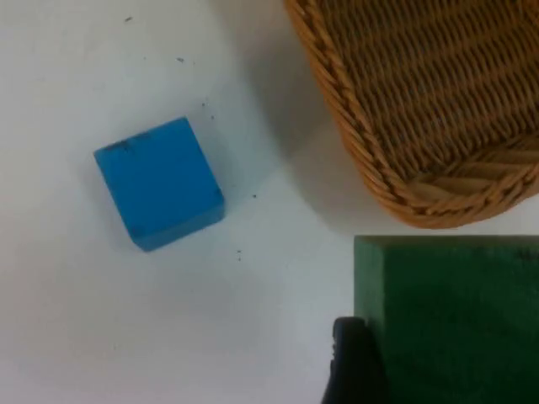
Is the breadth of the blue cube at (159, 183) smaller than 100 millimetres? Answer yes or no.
yes

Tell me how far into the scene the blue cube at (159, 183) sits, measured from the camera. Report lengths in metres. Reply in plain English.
In this image, the depth of the blue cube at (159, 183) is roughly 0.257 metres.

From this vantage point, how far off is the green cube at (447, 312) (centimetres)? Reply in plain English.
The green cube at (447, 312) sits 9.5 centimetres from the camera.

